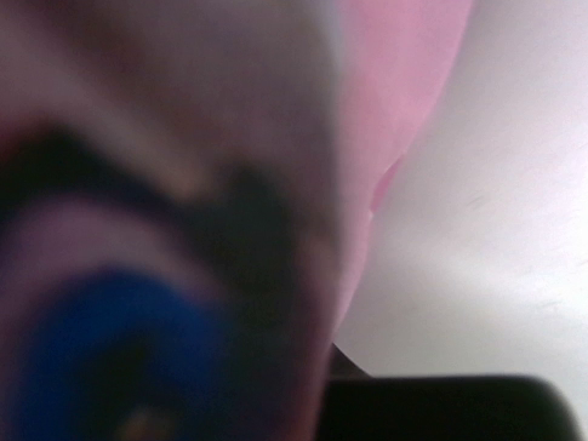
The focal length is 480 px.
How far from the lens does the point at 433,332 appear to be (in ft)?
0.51

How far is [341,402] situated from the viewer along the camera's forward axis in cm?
3.3

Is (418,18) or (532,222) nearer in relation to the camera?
(532,222)

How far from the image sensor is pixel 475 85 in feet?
0.53

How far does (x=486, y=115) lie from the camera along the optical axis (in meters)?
0.16

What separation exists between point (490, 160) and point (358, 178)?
0.158 feet

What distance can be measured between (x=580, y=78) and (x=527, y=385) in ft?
0.45

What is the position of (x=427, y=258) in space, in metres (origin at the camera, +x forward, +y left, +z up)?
(0.159, -0.044, -0.013)

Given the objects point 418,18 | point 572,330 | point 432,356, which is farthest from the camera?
point 418,18

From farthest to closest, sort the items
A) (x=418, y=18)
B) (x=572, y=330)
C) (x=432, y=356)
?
(x=418, y=18)
(x=432, y=356)
(x=572, y=330)

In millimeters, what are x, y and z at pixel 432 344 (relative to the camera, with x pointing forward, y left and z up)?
(155, -45, -40)

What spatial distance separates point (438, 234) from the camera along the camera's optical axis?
0.519 feet

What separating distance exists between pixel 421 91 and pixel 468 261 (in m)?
0.06

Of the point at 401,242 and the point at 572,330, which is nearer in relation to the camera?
the point at 572,330

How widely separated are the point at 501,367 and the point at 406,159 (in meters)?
0.08

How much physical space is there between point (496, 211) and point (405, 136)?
4.4 cm

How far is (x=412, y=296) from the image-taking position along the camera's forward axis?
160 millimetres

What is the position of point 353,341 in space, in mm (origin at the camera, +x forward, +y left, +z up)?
(171, -21, -43)

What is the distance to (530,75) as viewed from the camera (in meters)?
0.15

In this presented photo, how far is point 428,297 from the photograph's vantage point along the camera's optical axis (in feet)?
0.52

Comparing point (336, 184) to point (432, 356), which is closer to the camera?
point (432, 356)

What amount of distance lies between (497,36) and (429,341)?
4.02 inches

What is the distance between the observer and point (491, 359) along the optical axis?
0.14m
